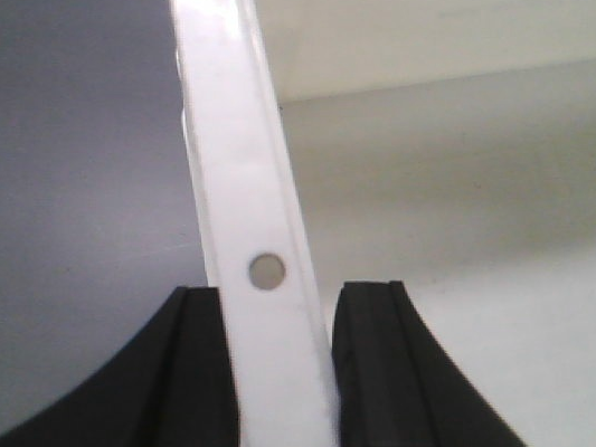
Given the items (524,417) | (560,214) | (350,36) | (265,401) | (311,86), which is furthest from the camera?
(560,214)

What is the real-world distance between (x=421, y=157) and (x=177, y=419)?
440 mm

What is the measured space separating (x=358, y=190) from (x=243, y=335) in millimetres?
387

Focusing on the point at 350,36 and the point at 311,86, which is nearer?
the point at 350,36

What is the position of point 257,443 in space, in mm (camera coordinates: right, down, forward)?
(-6, 32, 85)

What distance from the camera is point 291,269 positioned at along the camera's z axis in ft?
0.309

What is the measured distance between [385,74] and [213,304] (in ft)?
1.144

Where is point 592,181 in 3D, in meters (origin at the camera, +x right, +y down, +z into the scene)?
(0.287, -0.042, 0.553)

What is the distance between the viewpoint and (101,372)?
8.4 cm

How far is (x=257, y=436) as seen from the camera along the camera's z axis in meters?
0.085

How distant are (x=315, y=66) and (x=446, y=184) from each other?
200 mm

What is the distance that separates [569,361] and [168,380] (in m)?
0.370

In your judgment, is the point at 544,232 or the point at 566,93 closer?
the point at 544,232

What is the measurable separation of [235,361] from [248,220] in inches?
0.91

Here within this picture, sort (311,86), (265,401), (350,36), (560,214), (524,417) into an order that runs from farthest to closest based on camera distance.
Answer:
(560,214)
(311,86)
(524,417)
(350,36)
(265,401)

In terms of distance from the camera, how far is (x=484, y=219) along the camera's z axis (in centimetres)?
46.9

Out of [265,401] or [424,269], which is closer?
[265,401]

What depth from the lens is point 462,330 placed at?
0.381 m

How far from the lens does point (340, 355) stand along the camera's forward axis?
9.4cm

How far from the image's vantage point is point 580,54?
0.559 meters

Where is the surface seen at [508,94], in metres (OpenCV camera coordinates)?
(0.210, -0.130, 0.558)

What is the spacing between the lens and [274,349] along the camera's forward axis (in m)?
0.089

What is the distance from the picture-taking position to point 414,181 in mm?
485
